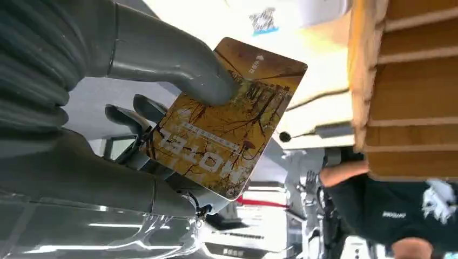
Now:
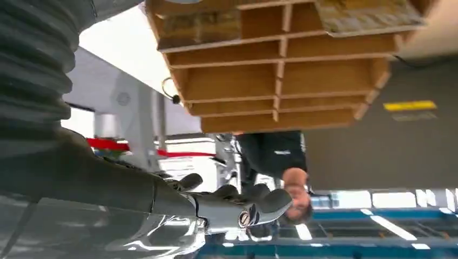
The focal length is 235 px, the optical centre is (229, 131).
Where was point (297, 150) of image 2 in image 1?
[416, 215]
